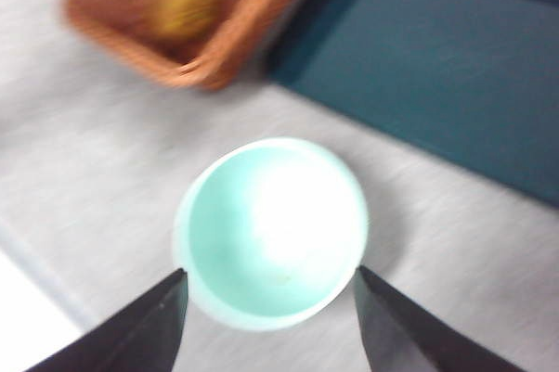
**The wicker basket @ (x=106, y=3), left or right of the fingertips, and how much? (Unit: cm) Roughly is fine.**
16 to the left

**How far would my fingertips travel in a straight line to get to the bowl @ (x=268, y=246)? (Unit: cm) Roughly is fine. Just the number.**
19

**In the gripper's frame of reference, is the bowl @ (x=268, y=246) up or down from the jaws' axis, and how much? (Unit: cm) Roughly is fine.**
9 down

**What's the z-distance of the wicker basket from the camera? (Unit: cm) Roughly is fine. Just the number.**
42

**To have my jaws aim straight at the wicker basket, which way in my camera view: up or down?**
up

